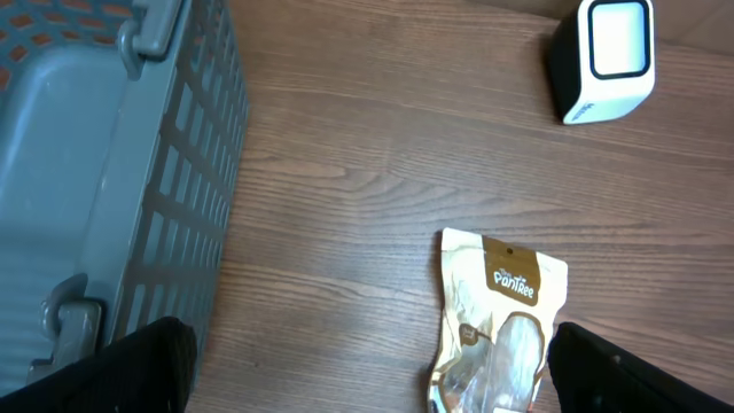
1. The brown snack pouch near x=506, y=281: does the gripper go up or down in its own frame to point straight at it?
Down.
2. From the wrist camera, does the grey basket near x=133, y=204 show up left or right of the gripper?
Left.
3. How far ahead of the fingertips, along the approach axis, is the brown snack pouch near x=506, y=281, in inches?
9.1 inches.
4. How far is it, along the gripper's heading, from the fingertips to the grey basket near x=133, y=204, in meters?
0.064 meters.
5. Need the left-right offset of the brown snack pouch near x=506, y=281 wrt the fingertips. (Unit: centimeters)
13.7 centimeters right.
